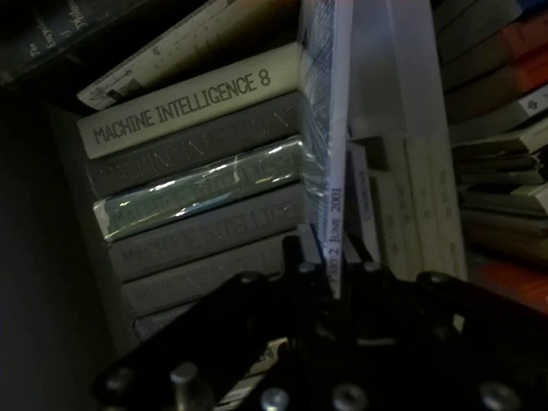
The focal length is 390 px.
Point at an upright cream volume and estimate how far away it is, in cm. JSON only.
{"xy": [188, 108], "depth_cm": 36.7}
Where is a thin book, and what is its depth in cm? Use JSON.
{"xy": [340, 142], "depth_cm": 12.9}
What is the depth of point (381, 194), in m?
0.20
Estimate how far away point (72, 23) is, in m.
0.29
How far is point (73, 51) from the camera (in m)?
0.30
